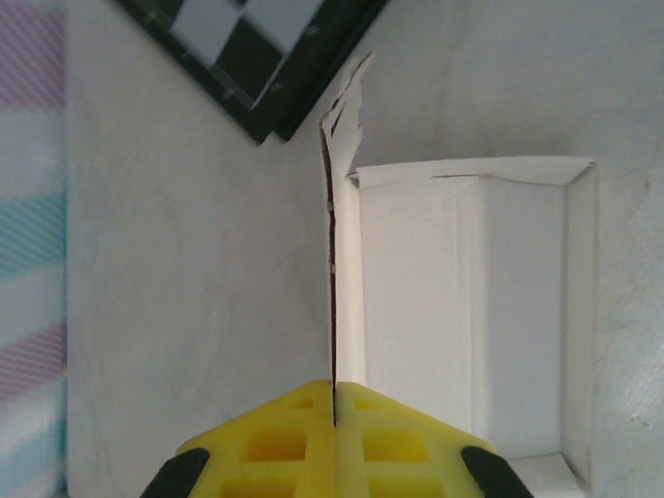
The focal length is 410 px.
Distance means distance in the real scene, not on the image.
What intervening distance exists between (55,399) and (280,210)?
0.466 metres

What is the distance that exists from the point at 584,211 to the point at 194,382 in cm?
38.5

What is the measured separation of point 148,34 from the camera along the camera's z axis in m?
0.283

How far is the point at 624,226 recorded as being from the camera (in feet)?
0.791

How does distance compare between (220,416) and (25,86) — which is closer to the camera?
(25,86)

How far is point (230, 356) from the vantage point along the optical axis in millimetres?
397

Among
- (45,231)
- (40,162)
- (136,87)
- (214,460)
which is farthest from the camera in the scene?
(45,231)

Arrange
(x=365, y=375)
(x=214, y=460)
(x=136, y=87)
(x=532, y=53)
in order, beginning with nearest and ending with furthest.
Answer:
1. (x=214, y=460)
2. (x=532, y=53)
3. (x=365, y=375)
4. (x=136, y=87)

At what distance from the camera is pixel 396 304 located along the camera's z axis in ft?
0.930

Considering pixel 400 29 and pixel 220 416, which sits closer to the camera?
pixel 400 29

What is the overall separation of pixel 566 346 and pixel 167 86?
1.187 ft

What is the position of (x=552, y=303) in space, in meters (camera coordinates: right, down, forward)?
(0.148, 0.035, 0.266)

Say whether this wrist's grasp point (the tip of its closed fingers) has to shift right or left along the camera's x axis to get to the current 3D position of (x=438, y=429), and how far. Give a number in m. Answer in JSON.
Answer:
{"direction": "right", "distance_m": 0.017}

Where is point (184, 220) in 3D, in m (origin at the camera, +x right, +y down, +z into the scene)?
(-0.131, -0.027, 0.372)

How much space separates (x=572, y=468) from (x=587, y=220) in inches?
7.30

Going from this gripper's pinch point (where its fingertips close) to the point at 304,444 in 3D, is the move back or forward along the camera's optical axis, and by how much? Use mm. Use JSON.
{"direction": "back", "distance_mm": 23}

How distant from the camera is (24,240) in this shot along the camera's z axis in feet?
1.376

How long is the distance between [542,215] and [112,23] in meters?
0.369

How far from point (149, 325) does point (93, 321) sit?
8.9cm

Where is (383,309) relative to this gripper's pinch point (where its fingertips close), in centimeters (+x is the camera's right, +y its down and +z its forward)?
(3.8, 0.6, 19.3)

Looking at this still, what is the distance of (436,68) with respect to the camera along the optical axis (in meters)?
0.256

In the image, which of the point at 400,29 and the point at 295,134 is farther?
the point at 295,134

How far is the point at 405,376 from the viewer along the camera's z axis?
0.958ft

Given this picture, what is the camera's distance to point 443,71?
0.255 meters

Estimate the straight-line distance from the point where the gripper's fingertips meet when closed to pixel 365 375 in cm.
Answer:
21.2

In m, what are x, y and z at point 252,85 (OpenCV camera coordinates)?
(-0.048, -0.107, 0.264)

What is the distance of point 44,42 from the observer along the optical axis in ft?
1.180
